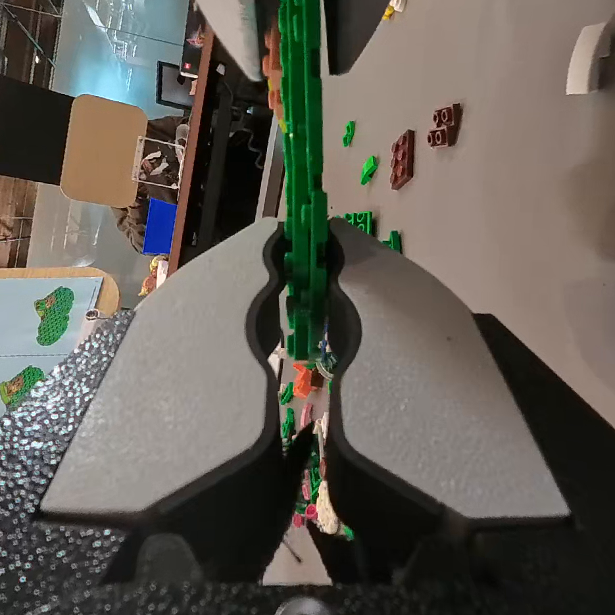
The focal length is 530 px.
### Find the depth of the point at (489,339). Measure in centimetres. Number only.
9.1

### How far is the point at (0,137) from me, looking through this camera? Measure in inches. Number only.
59.1

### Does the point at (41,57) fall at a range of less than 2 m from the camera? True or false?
false

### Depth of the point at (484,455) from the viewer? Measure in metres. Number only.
0.073

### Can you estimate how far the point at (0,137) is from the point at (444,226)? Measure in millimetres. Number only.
1683

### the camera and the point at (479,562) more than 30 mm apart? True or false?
true

